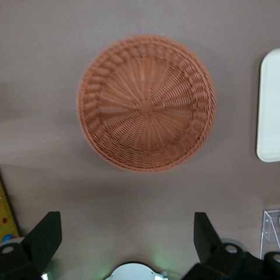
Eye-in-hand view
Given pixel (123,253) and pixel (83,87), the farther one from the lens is pixel (123,253).
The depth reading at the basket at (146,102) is 20.3 in.
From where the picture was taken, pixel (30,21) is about 18.8 in away.
